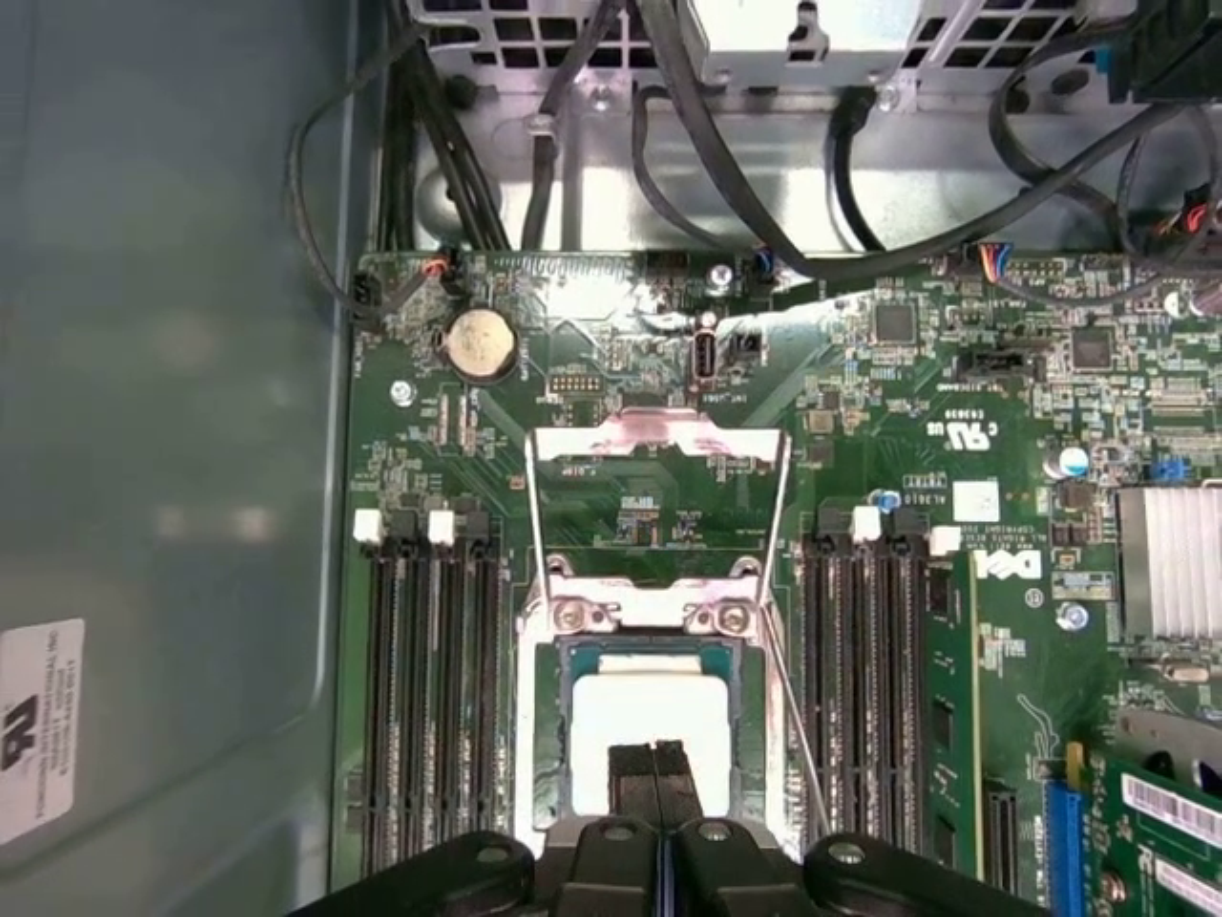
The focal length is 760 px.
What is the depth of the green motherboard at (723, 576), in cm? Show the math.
Real span ~ 22.5 cm
Opposite edges: (344, 563), (1123, 590)
Span in the image = sqrt((1123 - 344)**2 + (590 - 563)**2) = 779 px
Distance from the camera = focal length * real span / span in the image = 760 * 22.5 / 779 = 22.0 cm
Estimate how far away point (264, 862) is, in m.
0.184
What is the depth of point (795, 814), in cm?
21.0
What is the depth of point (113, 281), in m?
0.127
